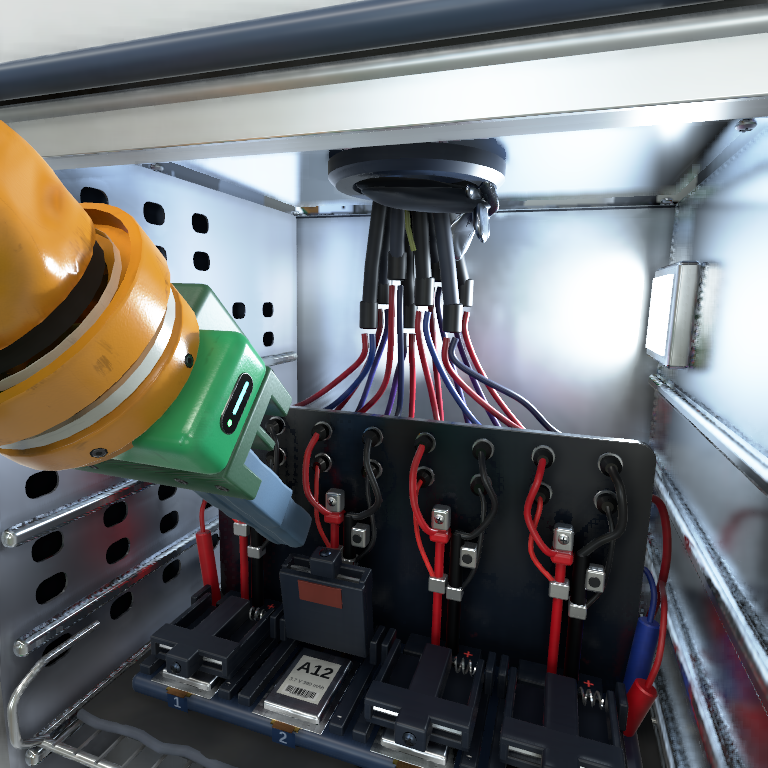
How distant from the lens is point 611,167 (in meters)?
0.264

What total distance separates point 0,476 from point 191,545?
5.49 inches

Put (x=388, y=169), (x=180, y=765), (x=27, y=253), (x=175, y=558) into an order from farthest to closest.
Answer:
(x=175, y=558) > (x=180, y=765) > (x=388, y=169) > (x=27, y=253)

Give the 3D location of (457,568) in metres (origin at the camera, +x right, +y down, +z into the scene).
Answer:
(0.037, 0.094, 0.260)

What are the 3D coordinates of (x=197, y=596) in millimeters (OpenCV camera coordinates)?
(-109, 125, 301)

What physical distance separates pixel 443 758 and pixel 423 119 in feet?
0.789

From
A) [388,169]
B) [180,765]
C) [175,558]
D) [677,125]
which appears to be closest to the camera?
[677,125]

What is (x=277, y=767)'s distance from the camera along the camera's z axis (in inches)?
8.87

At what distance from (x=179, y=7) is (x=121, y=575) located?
276 mm

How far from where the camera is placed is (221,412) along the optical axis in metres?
0.141

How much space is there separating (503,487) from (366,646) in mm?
108

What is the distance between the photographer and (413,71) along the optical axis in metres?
0.126

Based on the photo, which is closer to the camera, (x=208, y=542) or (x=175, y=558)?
(x=208, y=542)

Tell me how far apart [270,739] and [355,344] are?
0.964ft

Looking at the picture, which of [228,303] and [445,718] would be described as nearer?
[445,718]

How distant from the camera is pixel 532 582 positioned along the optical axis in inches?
10.33

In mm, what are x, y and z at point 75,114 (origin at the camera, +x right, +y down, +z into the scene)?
(-97, -85, 162)

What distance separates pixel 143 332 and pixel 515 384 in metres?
0.334

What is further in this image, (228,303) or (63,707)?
(228,303)

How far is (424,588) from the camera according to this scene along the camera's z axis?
283mm

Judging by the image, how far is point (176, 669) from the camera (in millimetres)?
248

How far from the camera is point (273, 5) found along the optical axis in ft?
0.452

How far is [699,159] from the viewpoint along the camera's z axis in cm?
24.6
